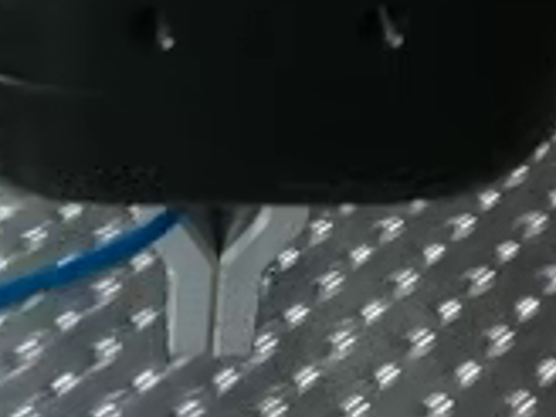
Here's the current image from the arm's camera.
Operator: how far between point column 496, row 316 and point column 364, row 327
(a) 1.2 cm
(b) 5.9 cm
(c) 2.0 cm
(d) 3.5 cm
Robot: d
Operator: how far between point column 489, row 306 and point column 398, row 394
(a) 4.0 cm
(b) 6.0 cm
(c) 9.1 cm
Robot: a
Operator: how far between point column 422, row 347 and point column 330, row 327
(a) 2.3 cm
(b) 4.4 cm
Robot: a
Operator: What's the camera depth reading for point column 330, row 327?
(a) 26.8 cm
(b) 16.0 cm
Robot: a
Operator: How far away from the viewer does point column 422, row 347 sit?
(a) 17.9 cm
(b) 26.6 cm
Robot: b
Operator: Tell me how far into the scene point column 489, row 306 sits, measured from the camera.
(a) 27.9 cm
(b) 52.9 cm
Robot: a
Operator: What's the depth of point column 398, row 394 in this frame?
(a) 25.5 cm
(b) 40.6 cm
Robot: a
